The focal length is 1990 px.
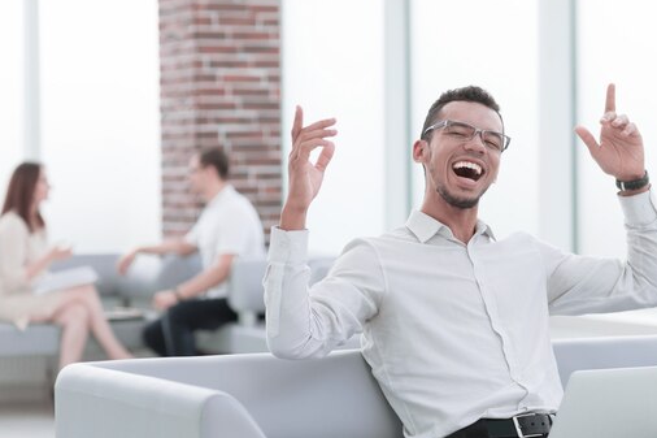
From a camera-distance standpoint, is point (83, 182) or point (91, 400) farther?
point (83, 182)

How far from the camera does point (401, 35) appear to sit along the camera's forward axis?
11.2 meters

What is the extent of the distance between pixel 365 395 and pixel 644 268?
77 centimetres

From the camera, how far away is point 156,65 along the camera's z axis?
43.6ft

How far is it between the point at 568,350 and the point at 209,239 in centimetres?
577

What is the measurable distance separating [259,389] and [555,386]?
2.28ft

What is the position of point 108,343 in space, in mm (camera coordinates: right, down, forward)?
(-1187, 672, 10728)

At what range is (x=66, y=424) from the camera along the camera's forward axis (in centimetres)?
435

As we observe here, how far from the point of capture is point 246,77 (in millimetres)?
12513

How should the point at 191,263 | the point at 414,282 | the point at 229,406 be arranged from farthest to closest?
the point at 191,263
the point at 414,282
the point at 229,406

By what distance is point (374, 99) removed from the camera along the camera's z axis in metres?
11.7

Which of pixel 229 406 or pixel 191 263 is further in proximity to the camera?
pixel 191 263

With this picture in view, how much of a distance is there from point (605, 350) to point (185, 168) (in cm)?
753

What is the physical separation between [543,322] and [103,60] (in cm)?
879

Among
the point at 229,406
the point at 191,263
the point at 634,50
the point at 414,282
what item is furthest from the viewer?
the point at 191,263

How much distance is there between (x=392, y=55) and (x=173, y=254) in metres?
1.68

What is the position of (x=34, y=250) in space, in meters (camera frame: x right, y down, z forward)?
(-1.57, 0.17, 10.62)

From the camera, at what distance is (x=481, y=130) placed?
460cm

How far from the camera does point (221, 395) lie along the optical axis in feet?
12.0

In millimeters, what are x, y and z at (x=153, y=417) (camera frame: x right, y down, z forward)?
(-336, 382, 3826)

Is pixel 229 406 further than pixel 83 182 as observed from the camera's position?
No

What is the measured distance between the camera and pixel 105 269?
1195cm

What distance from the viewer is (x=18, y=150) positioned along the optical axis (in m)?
12.9
